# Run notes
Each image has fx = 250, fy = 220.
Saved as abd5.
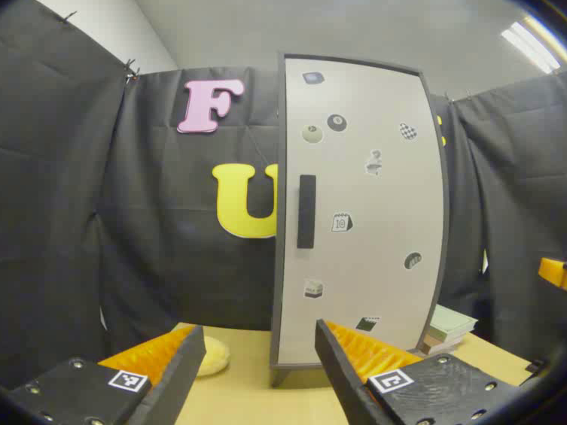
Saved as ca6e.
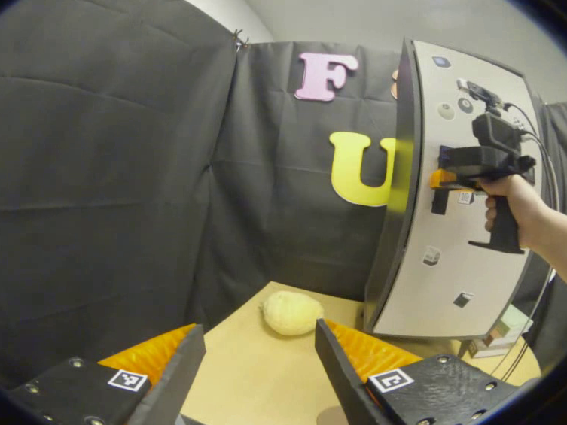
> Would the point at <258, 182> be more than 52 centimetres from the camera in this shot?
Yes
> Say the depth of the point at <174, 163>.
83.3 centimetres
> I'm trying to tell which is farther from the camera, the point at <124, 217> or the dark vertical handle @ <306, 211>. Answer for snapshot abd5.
The point at <124, 217>
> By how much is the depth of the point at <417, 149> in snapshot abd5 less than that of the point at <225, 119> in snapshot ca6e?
58.3 centimetres
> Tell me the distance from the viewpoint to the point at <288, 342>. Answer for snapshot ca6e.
59.5 centimetres
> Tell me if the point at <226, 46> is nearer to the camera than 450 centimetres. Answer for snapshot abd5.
Yes
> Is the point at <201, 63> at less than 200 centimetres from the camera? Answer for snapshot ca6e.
Yes
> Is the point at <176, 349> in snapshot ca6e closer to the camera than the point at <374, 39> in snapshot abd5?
Yes
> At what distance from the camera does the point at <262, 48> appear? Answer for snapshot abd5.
217.1 centimetres
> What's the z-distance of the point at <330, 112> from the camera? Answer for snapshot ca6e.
97.2 centimetres
